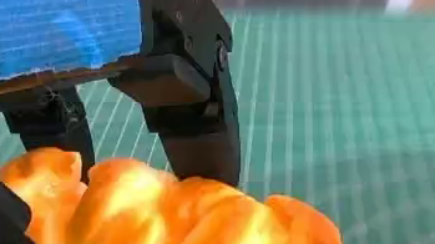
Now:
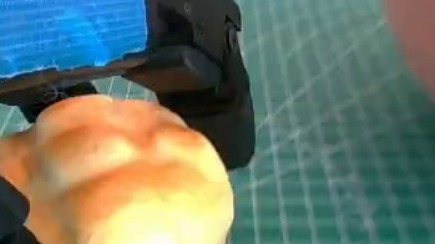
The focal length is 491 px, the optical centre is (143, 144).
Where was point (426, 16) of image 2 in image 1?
out of view
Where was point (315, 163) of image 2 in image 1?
out of view
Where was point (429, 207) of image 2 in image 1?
out of view
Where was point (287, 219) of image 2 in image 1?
out of view
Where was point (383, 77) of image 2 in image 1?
out of view
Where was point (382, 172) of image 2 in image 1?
out of view
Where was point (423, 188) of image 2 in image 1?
out of view
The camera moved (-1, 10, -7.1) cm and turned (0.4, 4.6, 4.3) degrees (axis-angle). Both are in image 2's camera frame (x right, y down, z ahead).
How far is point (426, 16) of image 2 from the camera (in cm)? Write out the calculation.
In image 1: out of view, so can't triangulate
Estimated depth ~ 14.2 cm
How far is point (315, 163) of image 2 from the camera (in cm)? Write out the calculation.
In image 1: out of view, so can't triangulate
Estimated depth ~ 19.2 cm
